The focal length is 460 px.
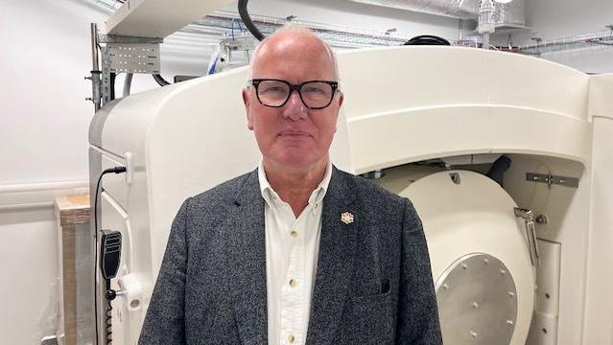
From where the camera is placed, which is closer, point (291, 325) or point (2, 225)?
point (291, 325)

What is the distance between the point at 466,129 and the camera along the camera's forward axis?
1.29 metres

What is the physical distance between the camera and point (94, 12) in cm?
221

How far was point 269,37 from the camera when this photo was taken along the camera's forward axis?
0.74 metres

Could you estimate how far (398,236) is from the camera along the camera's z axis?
2.60 ft

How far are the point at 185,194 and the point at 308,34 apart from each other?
1.29 feet

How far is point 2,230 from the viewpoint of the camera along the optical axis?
6.85 ft

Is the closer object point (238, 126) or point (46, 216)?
point (238, 126)

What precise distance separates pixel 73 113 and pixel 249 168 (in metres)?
1.59

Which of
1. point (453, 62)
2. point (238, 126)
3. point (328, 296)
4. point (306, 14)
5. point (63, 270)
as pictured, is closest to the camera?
point (328, 296)

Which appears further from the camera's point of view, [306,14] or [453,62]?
[306,14]

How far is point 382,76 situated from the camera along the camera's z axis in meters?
1.14

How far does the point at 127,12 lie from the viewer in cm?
132

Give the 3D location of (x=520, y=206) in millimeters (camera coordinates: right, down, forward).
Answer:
(884, 141, 1883)

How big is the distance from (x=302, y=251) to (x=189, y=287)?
194 millimetres

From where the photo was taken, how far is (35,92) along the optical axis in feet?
6.90

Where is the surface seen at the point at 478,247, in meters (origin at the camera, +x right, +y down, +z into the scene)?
(0.54, 0.24, 1.43)

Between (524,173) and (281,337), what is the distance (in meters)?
1.50

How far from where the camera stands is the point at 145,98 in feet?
3.57

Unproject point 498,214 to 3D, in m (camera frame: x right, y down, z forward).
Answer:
(0.65, 0.14, 1.54)

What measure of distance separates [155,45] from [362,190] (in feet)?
3.71

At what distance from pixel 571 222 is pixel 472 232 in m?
0.53

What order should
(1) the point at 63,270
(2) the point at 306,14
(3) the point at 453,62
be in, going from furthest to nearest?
1. (2) the point at 306,14
2. (1) the point at 63,270
3. (3) the point at 453,62
